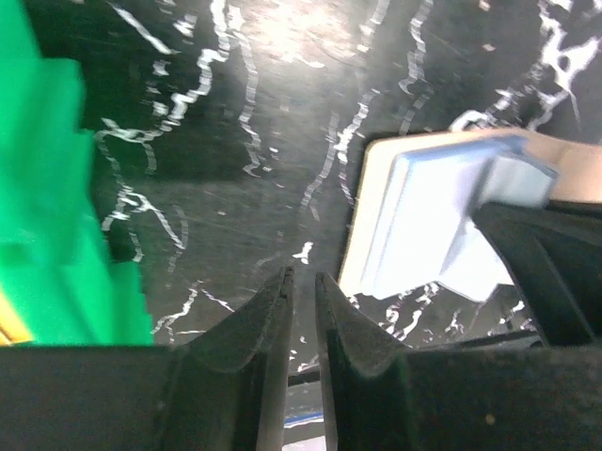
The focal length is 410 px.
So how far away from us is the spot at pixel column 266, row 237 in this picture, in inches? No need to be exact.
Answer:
8
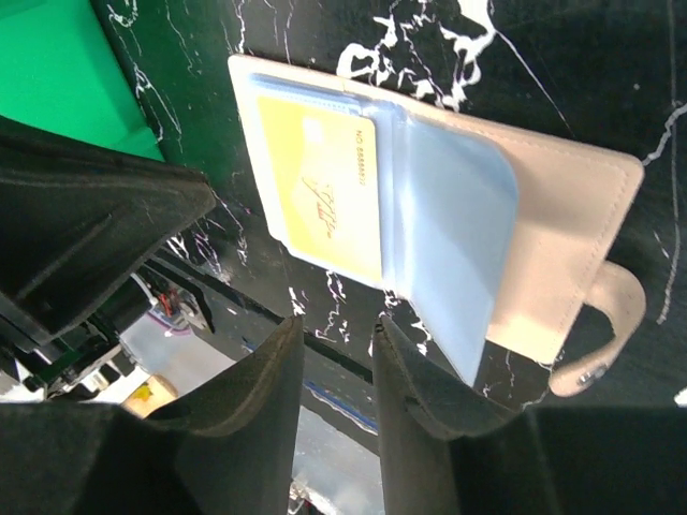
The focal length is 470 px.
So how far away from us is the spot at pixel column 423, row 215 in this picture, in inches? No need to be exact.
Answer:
7
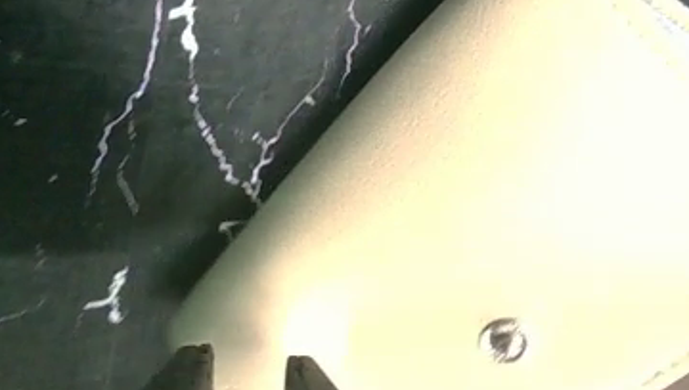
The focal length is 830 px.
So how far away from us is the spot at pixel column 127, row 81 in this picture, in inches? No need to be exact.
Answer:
5
